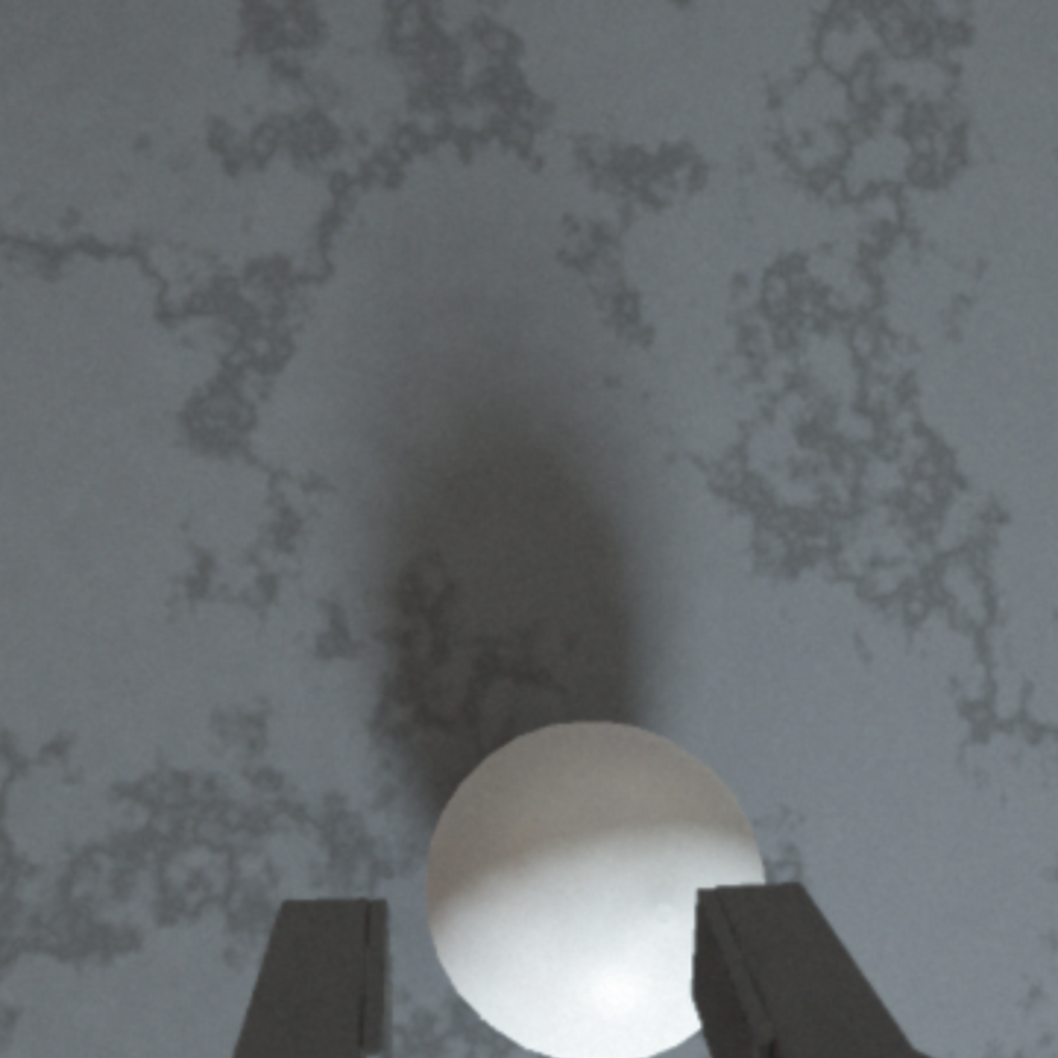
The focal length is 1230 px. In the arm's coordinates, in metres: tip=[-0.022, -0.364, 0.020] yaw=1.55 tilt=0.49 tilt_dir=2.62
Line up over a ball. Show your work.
Ball: at (584, 886)
Spot straight below the gripper: (355, 847)
Error right in the image ≈ 0.024 m
Error up in the image ≈ -0.003 m
Image right, in the arm's axes = (cos(yaw), sin(yaw)) = (cos(1.55), sin(1.55)) = (0.021, 1.000)
Image up, in the arm's axes = (-sin(yaw), cos(yaw)) = (-1.000, 0.021)
Move = error right × image right + error up × image up = 0.024 × (0.021, 1.000) + (-0.003) × (-1.000, 0.021) = (0.004, 0.024) m
Goal = tip + move = (-0.022, -0.364) + (0.004, 0.024) = (-0.018, -0.340) m
Length of the move = √(0.004² + 0.024²) = 0.024 m
Already lined up (within 0.02 m)? 0.024 ≥ 0.02, so no
